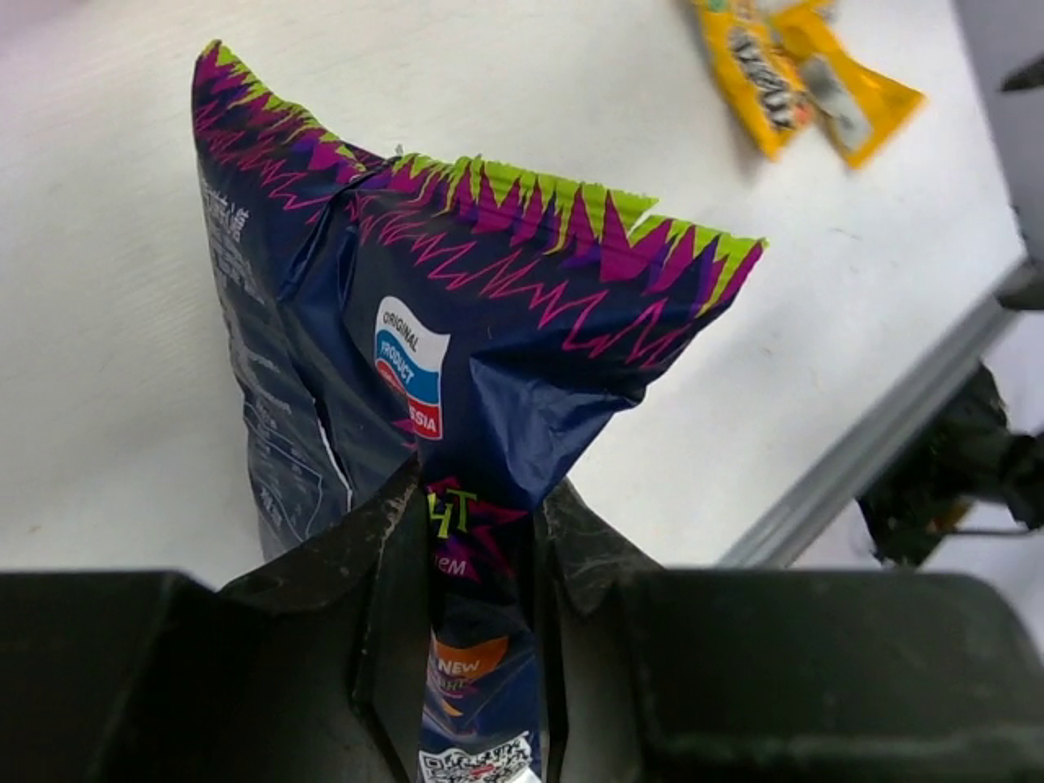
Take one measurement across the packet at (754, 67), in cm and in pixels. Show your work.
Physical size ≈ 4.7 cm
Edges: (721, 87), (780, 52)
Apparent size = √((780 - 721)² + (87 - 52)²) = 69 px
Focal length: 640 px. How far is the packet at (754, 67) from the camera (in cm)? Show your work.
Distance = focal length × physical size / apparent size = 640 × 4.7 / 69 = 43.6 cm
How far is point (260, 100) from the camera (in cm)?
18.8
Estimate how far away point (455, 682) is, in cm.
13.4
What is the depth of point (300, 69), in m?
0.313
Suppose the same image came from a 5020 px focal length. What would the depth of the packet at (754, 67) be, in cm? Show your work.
Distance = focal length × physical size / apparent size = 5020 × 4.7 / 69 = 341.9 cm
